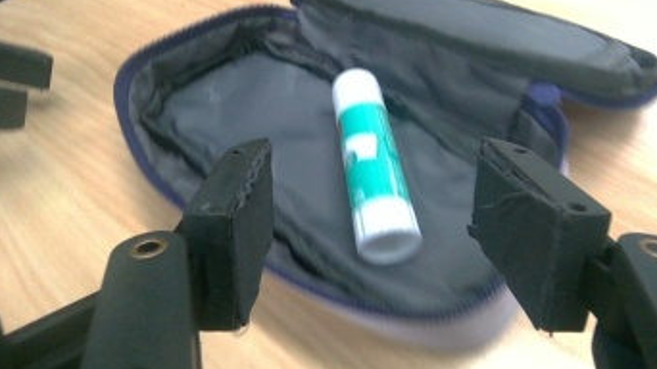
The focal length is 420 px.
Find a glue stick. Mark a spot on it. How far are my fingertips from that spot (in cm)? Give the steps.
Where the fingertips would meet: pixel (372, 170), depth ≈ 11.2 cm
Glue stick: pixel (373, 164), depth ≈ 17.4 cm
Ahead = object depth - fingertip depth = 17.4 - 11.2 = 6.2 cm
Right of the fingertips ≈ 0.5 cm
Down from the fingertips ≈ 0.1 cm
Total distance = √(ahead² + right² + down²) = √(6.2² + 0.5² + 0.1²) = 6.2 cm
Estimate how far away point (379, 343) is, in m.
0.157
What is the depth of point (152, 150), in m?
0.198
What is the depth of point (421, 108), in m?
0.221
